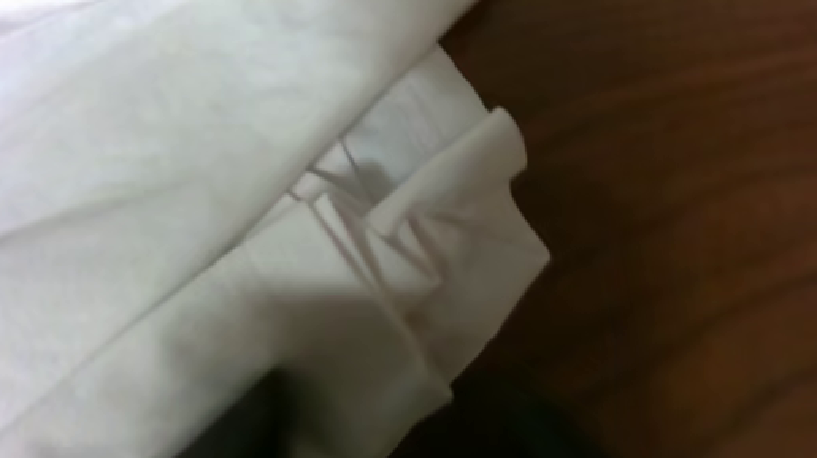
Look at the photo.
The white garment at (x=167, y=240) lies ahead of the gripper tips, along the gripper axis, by 0.02 m.
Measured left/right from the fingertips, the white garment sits 0.05 m to the left.
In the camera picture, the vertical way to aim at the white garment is up.
